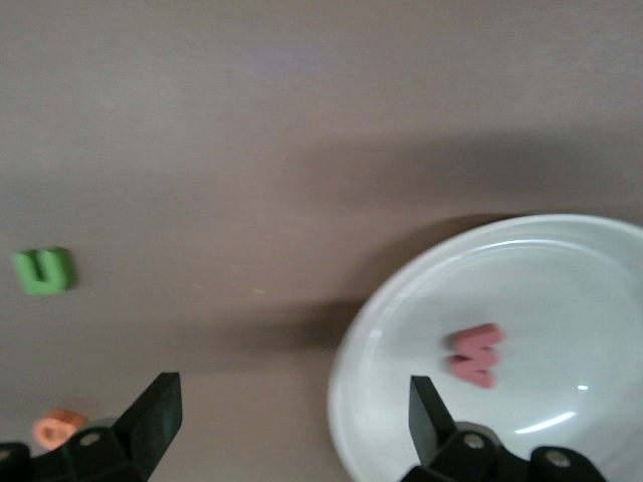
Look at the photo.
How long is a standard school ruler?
A standard school ruler is about 30 centimetres long.

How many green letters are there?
There is one green letter.

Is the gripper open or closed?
The gripper is open, with a wide gap between its fingers.

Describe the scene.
A shiny white plate with a pink letter-shaped piece on it sits on a plain greyish-brown surface. A green U-shaped piece and a small orange piece lie to the left of the plate. Two black gripper fingers reach in from the bottom edge.

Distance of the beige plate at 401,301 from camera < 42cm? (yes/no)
Yes.

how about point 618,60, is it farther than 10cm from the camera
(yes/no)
Yes.

